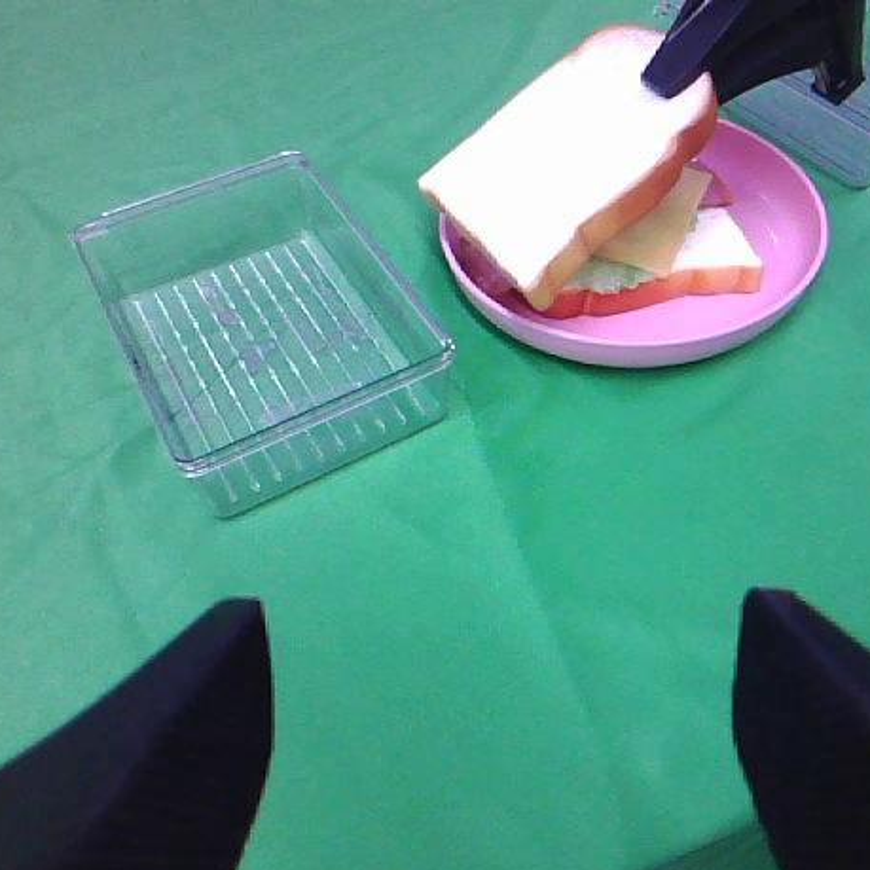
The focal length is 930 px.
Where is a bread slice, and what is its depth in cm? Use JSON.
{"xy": [584, 150], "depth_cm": 44.9}
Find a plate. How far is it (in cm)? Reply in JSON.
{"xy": [778, 209], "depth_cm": 53.6}
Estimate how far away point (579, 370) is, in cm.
48.1
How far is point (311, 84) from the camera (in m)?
0.671
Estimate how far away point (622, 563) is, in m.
0.407
